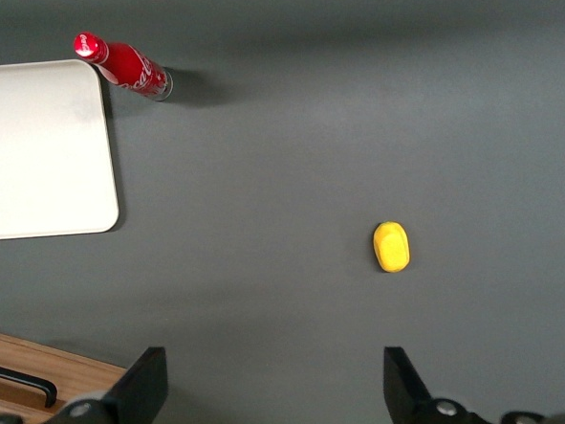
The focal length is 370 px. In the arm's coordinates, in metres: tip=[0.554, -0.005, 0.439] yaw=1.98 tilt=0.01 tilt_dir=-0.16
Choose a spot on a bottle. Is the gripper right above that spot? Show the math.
Bottle: pixel (122, 64)
Spot straight below the gripper: (291, 222)
Gap right in the image ≈ -0.192 m
Gap up in the image ≈ 0.211 m
Image right, in the arm's axes = (cos(yaw), sin(yaw)) = (cos(1.98), sin(1.98)) = (-0.398, 0.917)
Image up, in the arm's axes = (-sin(yaw), cos(yaw)) = (-0.917, -0.398)
Move = gap right × image right + gap up × image up = -0.192 × (-0.398, 0.917) + 0.211 × (-0.917, -0.398) = (-0.117, -0.260) m
Goal = tip + move = (0.554, -0.005) + (-0.117, -0.260) = (0.437, -0.265) m
Distance to move = √((-0.117)² + (-0.260)²) = 0.285 m
Lined up (within 0.02 m)? 0.285 ≥ 0.02, so no
